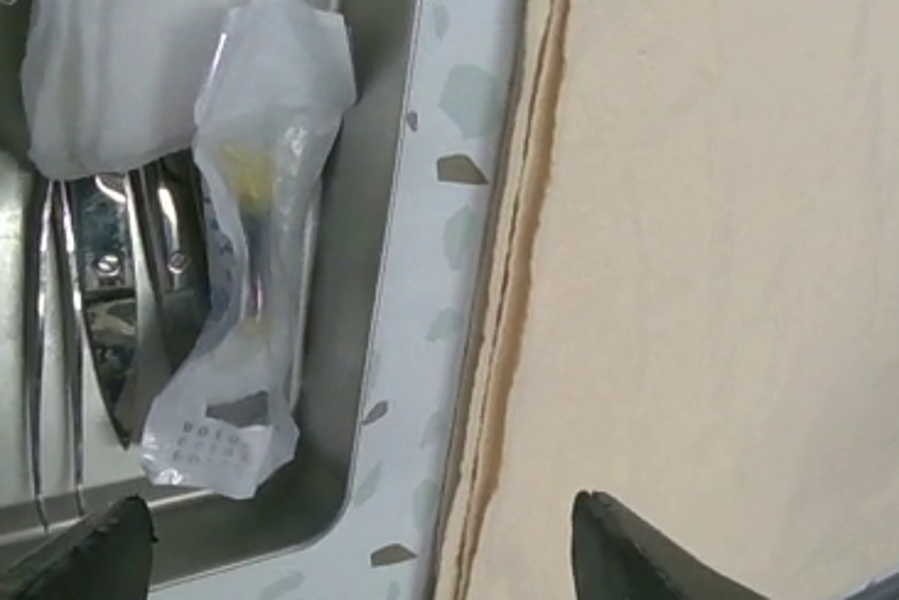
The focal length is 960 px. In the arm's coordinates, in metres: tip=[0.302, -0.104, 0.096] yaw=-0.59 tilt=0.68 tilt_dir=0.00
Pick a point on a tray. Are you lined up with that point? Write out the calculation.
Tray: at (396, 119)
Going straight down, the gripper lands at: (160, 309)
Error right in the picture ≈ 0.048 m
Error up in the picture ≈ 0.040 m
Picture right, in the arm's axes = (cos(yaw), sin(yaw)) = (cos(-0.59), sin(-0.59)) = (0.831, -0.556)
Picture up, in the arm's axes = (-sin(yaw), cos(yaw)) = (0.556, 0.831)
Move = error right · picture right + error up · picture up = 0.048 · (0.831, -0.556) + 0.040 · (0.556, 0.831) = (0.062, 0.007) m
Goal = tip + move = (0.302, -0.104) + (0.062, 0.007) = (0.364, -0.097) m
Length of the move = √(0.062² + 0.007²) = 0.062 m
Lined up (within 0.02 m)? 0.062 ≥ 0.02, so no
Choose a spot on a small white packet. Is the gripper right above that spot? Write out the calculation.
Small white packet: at (241, 242)
Going straight down, the gripper lands at: (160, 309)
Error right in the picture ≈ 0.012 m
Error up in the picture ≈ 0.019 m
Picture right, in the arm's axes = (cos(yaw), sin(yaw)) = (cos(-0.59), sin(-0.59)) = (0.831, -0.556)
Picture up, in the arm's axes = (-sin(yaw), cos(yaw)) = (0.556, 0.831)
Move = error right · picture right + error up · picture up = 0.012 · (0.831, -0.556) + 0.019 · (0.556, 0.831) = (0.021, 0.009) m
Goal = tip + move = (0.302, -0.104) + (0.021, 0.009) = (0.323, -0.095) m
Length of the move = √(0.021² + 0.009²) = 0.023 m
Lined up (within 0.02 m)? 0.023 ≥ 0.02, so no
